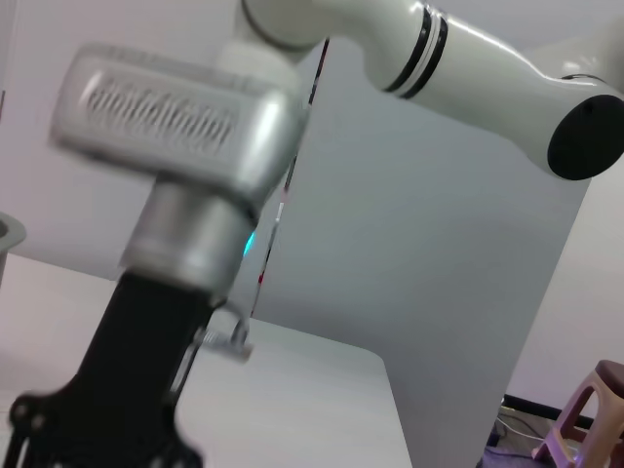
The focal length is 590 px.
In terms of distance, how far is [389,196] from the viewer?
82.6 cm

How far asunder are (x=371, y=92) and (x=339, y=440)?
44.9cm

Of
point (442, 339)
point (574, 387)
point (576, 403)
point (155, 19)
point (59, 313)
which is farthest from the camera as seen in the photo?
point (574, 387)

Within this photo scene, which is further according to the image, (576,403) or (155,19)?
(576,403)

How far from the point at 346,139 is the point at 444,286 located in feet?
0.822

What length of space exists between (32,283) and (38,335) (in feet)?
0.441

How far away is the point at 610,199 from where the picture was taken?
2253mm

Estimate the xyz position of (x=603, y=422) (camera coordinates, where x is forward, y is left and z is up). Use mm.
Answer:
(1792, -889, -554)

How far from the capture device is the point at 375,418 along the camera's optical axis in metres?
0.646

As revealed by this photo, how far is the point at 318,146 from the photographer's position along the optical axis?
816 millimetres

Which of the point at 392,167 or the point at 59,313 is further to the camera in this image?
the point at 392,167

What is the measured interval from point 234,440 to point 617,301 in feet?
7.338

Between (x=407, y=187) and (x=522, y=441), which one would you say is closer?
(x=407, y=187)

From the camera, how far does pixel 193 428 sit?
0.534m

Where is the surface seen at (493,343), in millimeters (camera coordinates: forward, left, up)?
(866, -273, -154)

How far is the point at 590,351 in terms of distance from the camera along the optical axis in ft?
7.937

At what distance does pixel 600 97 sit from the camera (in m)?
0.413

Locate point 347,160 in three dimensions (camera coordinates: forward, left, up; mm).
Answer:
(818, -58, 107)

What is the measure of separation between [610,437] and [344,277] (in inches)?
53.81

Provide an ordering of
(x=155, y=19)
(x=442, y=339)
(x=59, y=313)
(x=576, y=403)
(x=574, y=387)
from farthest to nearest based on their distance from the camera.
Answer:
(x=574, y=387)
(x=576, y=403)
(x=442, y=339)
(x=155, y=19)
(x=59, y=313)

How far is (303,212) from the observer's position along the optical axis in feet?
2.754

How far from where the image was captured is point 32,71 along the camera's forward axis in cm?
77.8

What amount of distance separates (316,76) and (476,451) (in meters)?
0.609
